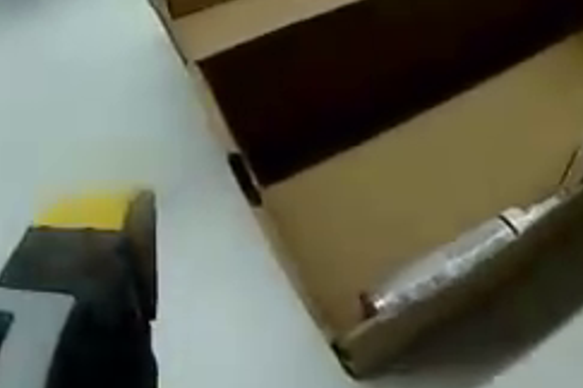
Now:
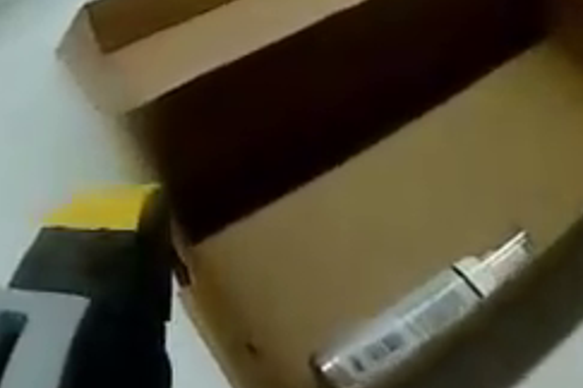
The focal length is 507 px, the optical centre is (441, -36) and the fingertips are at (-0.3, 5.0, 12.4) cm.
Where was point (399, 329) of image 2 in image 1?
[447, 268]
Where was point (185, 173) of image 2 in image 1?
[251, 125]
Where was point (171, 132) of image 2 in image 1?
[235, 89]
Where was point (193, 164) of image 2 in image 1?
[260, 113]
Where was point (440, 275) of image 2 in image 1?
[488, 222]
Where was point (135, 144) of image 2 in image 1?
[204, 93]
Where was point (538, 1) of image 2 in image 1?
out of view
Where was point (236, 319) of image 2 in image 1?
[293, 257]
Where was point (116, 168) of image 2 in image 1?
[178, 121]
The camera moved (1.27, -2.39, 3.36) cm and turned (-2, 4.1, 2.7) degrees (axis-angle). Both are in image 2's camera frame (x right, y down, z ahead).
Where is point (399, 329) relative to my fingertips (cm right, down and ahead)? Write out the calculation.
Match in image 1: (447, 268)
Lens distortion: too large to triangulate
Estimated depth ~ 17.7 cm
Right of the camera ~ -1.8 cm
Down from the camera ~ 15.8 cm
Offset = (right, down, depth) - fingertips = (-1.8, 15.8, 17.7) - (-0.3, 5.0, 12.4) = (-1.5, 10.8, 5.3) cm
Between the fingers? no
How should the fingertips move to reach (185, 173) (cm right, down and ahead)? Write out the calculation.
Match in image 1: (251, 125)
Lens distortion: too large to triangulate
Estimated depth ~ 22.1 cm
Right of the camera ~ -13.2 cm
Down from the camera ~ 10.8 cm
Offset = (right, down, depth) - fingertips = (-13.2, 10.8, 22.1) - (-0.3, 5.0, 12.4) = (-12.9, 5.8, 9.7) cm
Between the fingers? no
